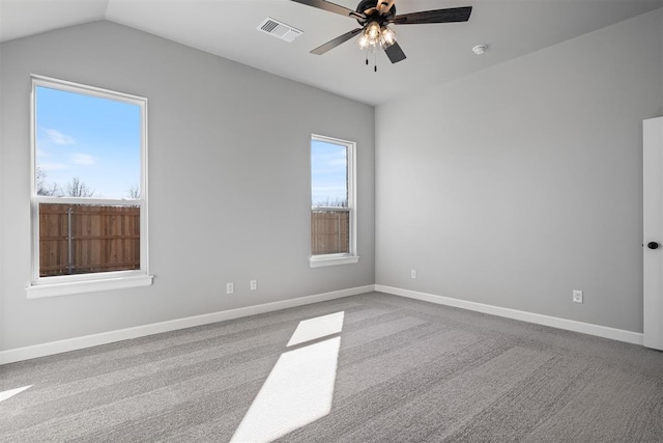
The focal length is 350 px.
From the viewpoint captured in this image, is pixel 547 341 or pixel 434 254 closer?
pixel 547 341

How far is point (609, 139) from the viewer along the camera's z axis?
3.37 metres

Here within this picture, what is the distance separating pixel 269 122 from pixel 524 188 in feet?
10.2

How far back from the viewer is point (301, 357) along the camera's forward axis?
2.92 m

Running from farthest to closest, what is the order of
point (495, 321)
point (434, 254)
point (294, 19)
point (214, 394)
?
point (434, 254) > point (495, 321) > point (294, 19) > point (214, 394)

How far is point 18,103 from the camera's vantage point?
2828 millimetres

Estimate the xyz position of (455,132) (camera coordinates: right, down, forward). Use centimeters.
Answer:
(163, -117, 462)

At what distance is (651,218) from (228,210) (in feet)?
13.4

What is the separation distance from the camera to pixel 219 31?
3.42m

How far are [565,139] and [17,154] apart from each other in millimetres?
5025

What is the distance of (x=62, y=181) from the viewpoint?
3.09 m

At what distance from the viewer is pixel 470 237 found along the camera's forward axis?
14.6ft

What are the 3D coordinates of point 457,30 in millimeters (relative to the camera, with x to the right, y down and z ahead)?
(1200, -1818, 3359)

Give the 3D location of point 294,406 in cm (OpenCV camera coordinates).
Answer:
(-22, 113, 215)

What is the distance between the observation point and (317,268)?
193 inches

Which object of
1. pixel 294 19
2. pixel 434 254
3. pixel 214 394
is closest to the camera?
pixel 214 394

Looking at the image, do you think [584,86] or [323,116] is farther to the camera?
[323,116]

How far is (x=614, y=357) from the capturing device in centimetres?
289

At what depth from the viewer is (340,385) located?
2418mm

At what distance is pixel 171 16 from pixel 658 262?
15.7 feet

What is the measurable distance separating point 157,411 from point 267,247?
245cm

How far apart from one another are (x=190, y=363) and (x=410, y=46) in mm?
3637

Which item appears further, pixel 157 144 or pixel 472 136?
pixel 472 136
